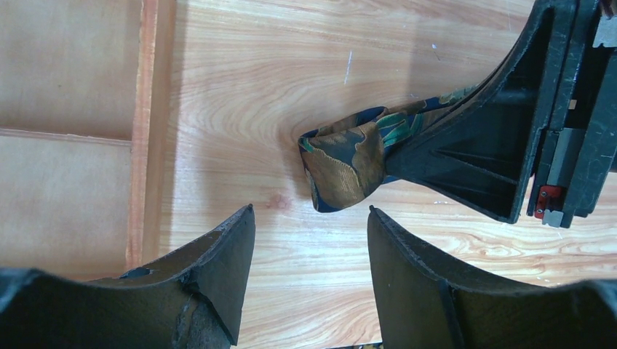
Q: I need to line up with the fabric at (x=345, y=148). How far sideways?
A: right by 19 mm
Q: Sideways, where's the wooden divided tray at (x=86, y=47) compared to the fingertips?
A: left by 125 mm
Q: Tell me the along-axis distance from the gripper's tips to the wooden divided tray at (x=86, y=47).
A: 83 mm
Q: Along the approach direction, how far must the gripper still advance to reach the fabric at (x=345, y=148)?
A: 46 mm
